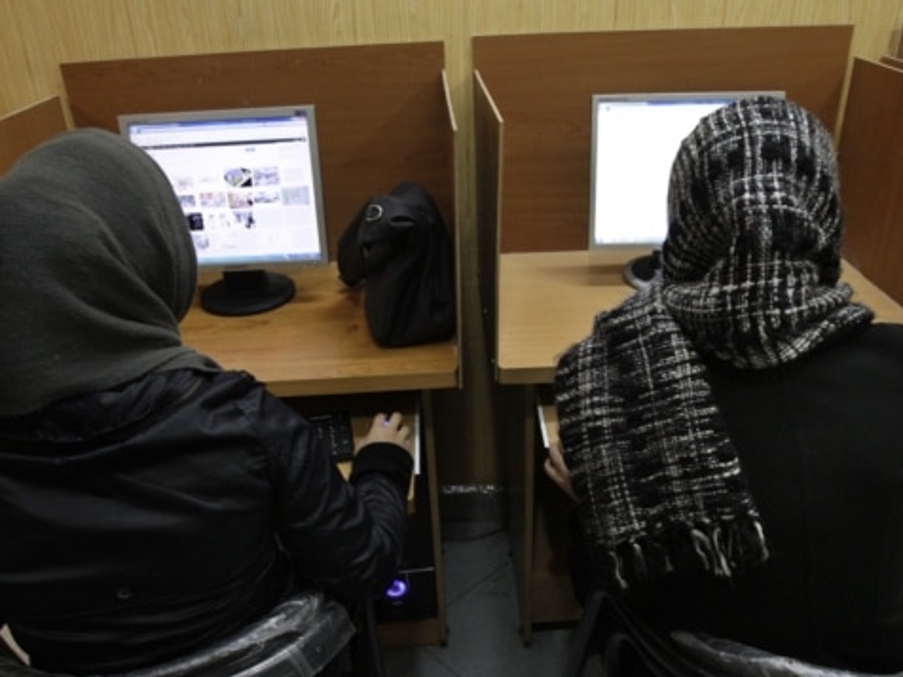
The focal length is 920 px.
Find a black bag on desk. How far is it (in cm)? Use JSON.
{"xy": [403, 268], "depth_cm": 163.7}
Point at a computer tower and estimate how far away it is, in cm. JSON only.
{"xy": [412, 569], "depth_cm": 192.1}
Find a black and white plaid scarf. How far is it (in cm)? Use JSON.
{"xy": [693, 323], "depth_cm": 112.5}
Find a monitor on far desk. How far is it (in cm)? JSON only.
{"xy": [243, 196], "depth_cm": 178.9}
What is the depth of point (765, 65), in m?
1.94
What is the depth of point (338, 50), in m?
1.86
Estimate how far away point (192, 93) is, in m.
1.88
